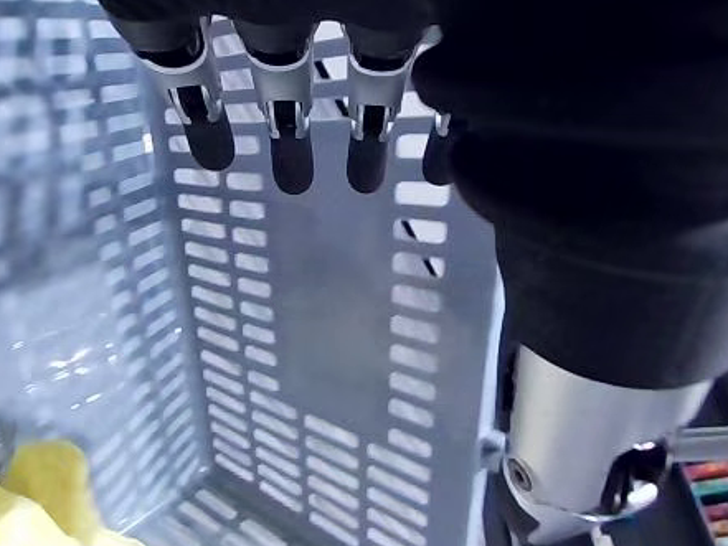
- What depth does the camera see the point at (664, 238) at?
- 0.067 metres
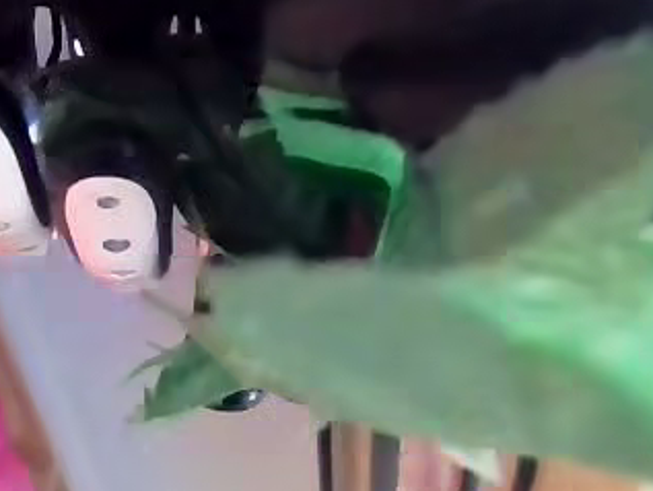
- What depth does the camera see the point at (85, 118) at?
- 0.099 metres
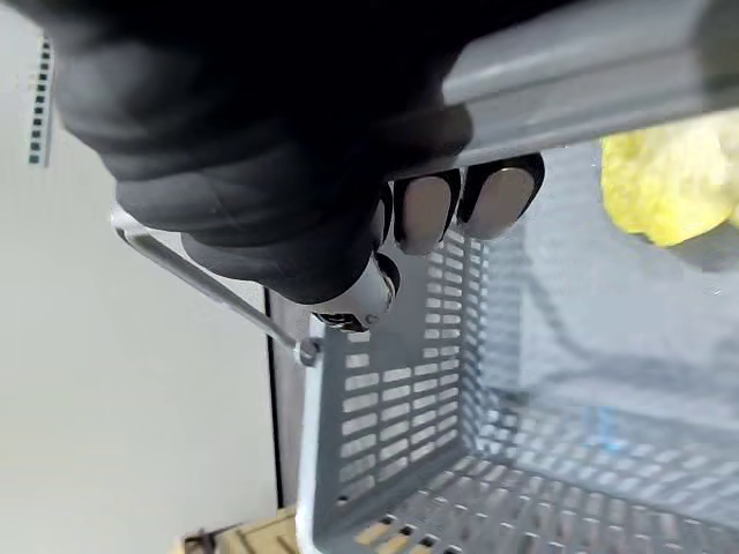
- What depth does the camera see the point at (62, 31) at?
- 0.038 metres
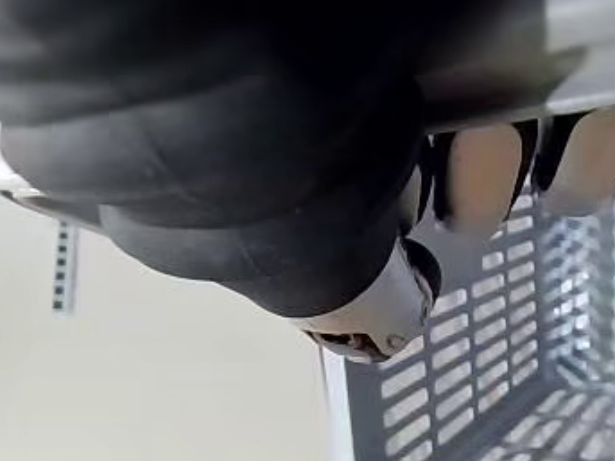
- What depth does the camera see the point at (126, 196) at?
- 0.066 metres
